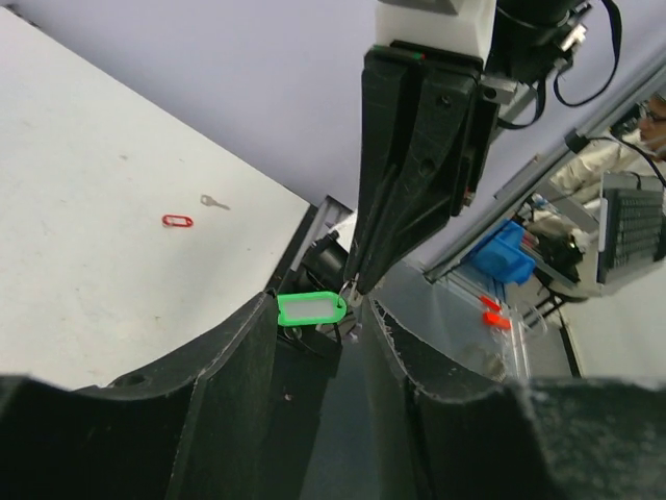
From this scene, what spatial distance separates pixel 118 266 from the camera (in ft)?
1.832

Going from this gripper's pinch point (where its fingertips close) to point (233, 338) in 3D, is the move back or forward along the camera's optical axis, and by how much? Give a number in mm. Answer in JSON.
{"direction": "back", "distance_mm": 50}

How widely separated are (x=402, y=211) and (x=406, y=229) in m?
0.021

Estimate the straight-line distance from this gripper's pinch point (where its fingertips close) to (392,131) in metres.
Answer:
0.108

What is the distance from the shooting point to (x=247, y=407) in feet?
0.338

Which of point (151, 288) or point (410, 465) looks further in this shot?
point (151, 288)

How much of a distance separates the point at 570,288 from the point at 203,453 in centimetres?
159.2

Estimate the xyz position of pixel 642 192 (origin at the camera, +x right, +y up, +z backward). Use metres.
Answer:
(0.526, 0.105, -0.682)

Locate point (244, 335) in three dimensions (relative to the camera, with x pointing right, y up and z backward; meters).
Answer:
(-0.021, -0.020, -0.101)

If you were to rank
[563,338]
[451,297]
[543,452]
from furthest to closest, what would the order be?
1. [563,338]
2. [451,297]
3. [543,452]

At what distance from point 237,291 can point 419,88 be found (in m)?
0.494

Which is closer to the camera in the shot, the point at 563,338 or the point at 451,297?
the point at 451,297

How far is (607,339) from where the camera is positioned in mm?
2486

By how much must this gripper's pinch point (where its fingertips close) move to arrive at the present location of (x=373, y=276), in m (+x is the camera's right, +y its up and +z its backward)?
(0.029, 0.005, -0.082)

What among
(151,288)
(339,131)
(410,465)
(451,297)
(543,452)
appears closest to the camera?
(543,452)

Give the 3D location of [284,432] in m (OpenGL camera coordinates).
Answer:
(-0.061, -0.233, -0.533)

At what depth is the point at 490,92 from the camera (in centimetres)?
19.7

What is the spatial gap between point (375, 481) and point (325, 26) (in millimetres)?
728

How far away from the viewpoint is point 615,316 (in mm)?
2509

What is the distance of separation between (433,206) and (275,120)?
66.0 cm

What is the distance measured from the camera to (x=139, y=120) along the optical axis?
0.765 m

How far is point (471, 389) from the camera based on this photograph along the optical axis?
6.7 centimetres

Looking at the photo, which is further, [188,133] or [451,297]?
[451,297]

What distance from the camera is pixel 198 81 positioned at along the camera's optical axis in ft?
2.691

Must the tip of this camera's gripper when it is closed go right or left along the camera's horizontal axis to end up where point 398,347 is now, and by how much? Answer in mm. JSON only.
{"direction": "right", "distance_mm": 20}

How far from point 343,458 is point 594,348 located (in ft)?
8.501

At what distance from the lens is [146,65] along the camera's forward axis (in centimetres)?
82.4
